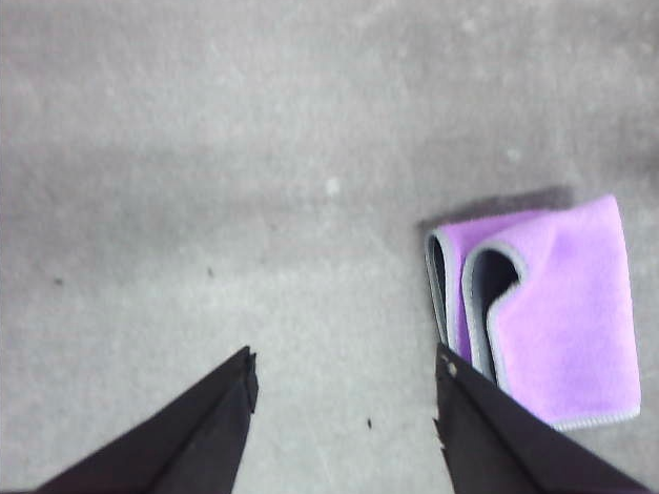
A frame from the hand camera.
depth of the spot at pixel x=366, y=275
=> approximately 28.7 centimetres
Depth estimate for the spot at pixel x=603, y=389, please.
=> approximately 29.4 centimetres
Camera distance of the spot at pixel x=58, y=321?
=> approximately 24.9 centimetres
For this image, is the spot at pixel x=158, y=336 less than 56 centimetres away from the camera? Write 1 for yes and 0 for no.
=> 1
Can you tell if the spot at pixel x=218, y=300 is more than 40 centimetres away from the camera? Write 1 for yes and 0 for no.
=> 0
